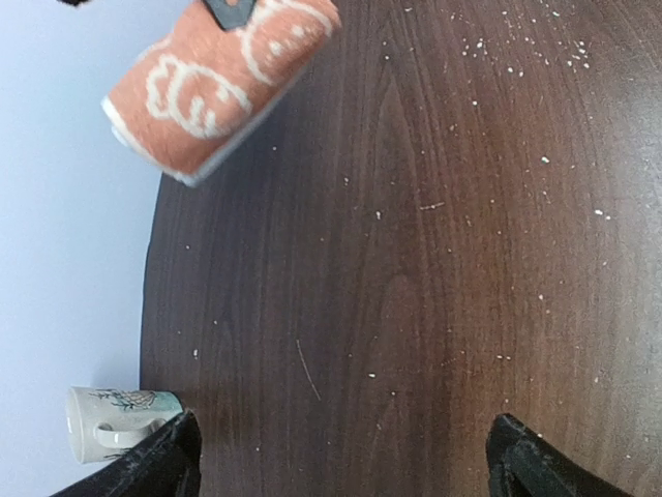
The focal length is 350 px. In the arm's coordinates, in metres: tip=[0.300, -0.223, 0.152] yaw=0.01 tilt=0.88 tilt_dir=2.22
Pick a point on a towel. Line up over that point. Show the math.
Towel: at (199, 90)
Going straight down, the gripper lands at: (471, 385)
Offset right in the image ~ -0.076 m
Offset up in the image ~ 0.151 m
Image right, in the arm's axes = (cos(yaw), sin(yaw)) = (cos(0.01), sin(0.01)) = (1.000, 0.010)
Image up, in the arm's axes = (-sin(yaw), cos(yaw)) = (-0.010, 1.000)
Move = offset right * image right + offset up * image up = -0.076 * (1.000, 0.010) + 0.151 * (-0.010, 1.000) = (-0.078, 0.150) m
New position = tip + move = (0.300, -0.223) + (-0.078, 0.150) = (0.222, -0.073) m
Distance to move = sqrt((-0.078)**2 + 0.150**2) = 0.169 m
Already lined up (within 0.02 m)? 0.169 >= 0.02, so no
